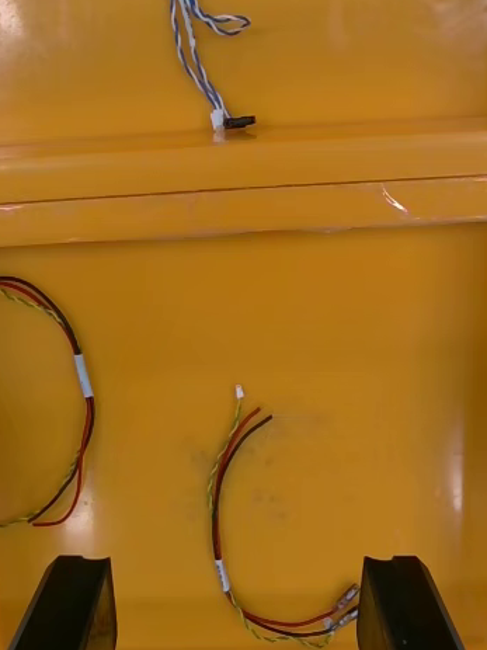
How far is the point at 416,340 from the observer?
11.07 inches

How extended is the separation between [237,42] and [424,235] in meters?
0.122

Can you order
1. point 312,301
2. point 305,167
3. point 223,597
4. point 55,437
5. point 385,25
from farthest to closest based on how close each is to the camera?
point 223,597 → point 55,437 → point 312,301 → point 385,25 → point 305,167

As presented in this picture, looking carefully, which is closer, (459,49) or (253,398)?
(459,49)

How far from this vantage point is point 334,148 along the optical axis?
188 millimetres

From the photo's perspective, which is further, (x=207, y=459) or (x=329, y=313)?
(x=207, y=459)

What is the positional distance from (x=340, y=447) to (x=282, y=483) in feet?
0.125

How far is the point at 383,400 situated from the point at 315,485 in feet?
0.202

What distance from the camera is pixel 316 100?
0.792 feet

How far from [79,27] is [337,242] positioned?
0.149 m

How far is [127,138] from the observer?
0.806 ft

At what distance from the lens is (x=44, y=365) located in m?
0.285

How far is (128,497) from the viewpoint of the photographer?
0.312 metres

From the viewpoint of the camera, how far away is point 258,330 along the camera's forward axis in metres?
0.279

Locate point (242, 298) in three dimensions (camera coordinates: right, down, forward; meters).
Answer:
(-0.001, -0.013, 0.273)

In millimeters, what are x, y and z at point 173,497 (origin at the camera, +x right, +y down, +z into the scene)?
(-39, 96, 312)

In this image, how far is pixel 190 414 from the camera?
29.4cm

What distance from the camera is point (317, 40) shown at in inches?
9.17

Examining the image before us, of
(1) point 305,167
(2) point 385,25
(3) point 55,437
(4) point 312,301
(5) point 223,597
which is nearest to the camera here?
(1) point 305,167

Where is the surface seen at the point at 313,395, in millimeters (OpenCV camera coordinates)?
(36, 36, 291)

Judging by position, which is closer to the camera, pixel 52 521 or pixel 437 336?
pixel 437 336

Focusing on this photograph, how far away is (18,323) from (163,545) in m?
0.151

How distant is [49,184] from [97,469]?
0.172 meters
